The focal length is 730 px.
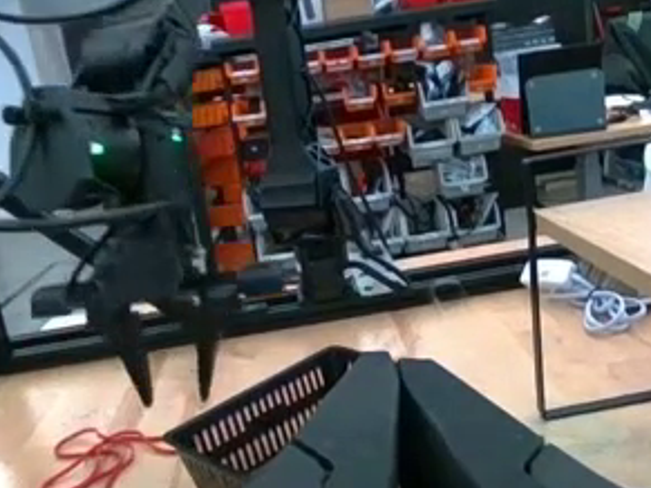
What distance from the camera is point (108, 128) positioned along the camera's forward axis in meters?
0.45

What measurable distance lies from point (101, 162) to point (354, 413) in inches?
15.47

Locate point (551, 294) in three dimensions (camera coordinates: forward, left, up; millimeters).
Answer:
(705, -221, -49)

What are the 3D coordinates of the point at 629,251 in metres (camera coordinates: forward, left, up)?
(0.347, -0.146, -0.004)

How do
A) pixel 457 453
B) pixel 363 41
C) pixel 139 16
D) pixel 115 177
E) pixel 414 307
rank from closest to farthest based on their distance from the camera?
pixel 457 453, pixel 115 177, pixel 139 16, pixel 414 307, pixel 363 41

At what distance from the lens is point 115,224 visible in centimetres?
45.4

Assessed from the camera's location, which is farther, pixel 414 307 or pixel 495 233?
pixel 495 233

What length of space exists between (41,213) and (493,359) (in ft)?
1.21

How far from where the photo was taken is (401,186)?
2385 mm

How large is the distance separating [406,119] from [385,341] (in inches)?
68.51

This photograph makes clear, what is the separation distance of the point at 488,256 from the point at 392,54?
61.86 inches

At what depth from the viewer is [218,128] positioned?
8.762 feet

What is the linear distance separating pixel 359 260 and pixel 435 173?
1621mm

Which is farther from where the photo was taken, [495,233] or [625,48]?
[625,48]

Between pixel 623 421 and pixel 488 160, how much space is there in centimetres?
201.6

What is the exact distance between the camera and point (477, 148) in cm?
229.3

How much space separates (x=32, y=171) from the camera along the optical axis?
44.0 centimetres

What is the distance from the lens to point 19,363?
756 millimetres

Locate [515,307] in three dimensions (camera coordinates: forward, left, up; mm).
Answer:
(701, -184, -62)

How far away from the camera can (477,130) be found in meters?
2.32

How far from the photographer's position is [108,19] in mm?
523

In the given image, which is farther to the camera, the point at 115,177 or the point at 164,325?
the point at 164,325

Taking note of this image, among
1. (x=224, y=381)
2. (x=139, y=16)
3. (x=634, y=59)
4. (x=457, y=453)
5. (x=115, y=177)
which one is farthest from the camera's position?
(x=634, y=59)
